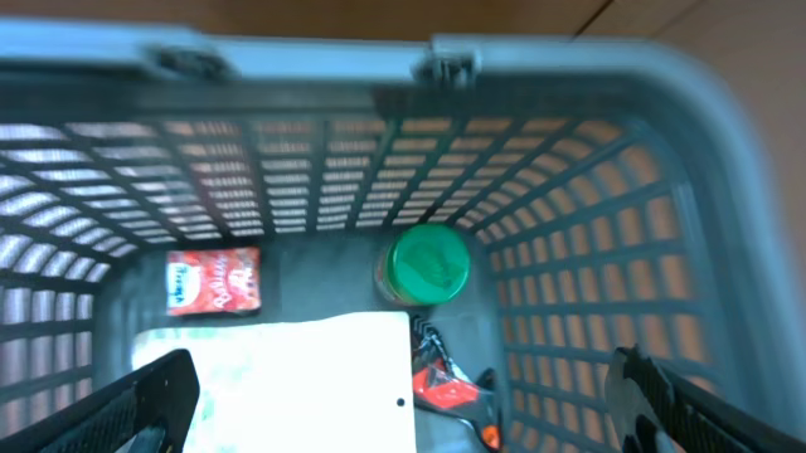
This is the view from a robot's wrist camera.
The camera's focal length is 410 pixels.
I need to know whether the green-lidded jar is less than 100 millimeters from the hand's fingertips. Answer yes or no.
no
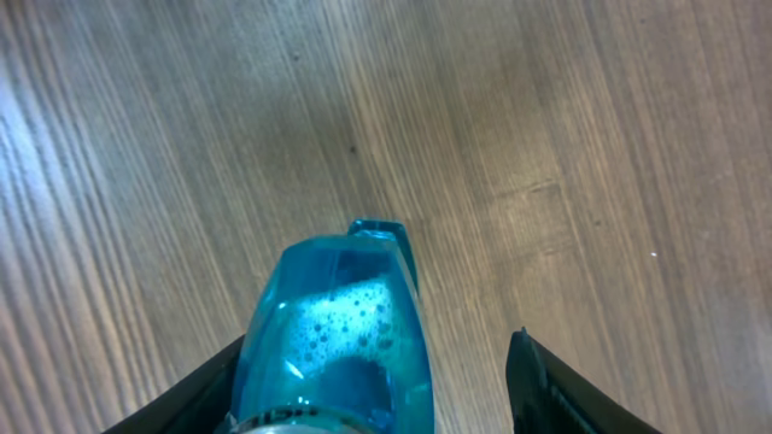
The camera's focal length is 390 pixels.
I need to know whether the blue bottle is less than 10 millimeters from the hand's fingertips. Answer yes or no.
no
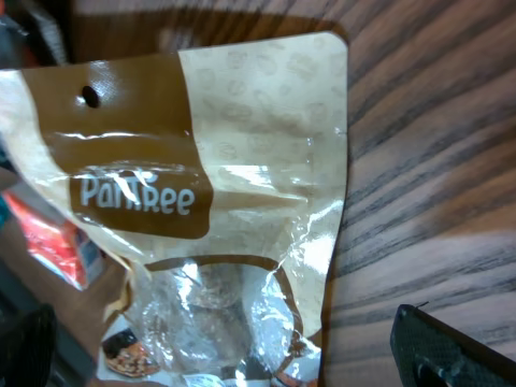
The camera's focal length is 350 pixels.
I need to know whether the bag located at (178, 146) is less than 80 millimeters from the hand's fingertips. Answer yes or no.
yes
